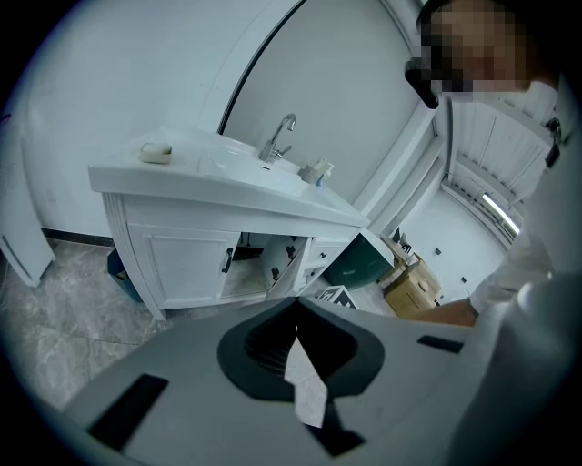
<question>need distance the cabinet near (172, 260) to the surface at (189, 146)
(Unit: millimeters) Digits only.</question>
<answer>431</answer>
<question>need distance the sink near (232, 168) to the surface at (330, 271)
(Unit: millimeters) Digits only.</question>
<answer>1215</answer>
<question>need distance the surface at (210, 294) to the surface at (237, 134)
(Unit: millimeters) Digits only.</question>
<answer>853</answer>
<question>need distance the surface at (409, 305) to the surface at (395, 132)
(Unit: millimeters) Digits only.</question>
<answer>2175</answer>
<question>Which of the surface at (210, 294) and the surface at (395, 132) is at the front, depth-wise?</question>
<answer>surface at (210, 294)</answer>
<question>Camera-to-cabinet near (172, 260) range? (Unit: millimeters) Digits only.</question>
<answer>315</answer>
